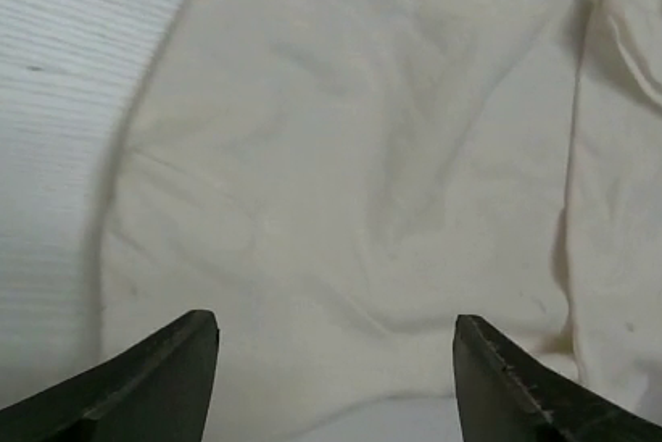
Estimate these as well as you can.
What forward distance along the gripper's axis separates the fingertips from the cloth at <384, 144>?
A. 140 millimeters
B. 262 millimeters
A. 140 millimeters
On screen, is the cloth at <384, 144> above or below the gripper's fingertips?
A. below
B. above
B. above
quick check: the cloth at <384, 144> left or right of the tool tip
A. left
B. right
B. right
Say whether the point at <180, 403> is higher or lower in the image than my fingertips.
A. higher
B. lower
B. lower
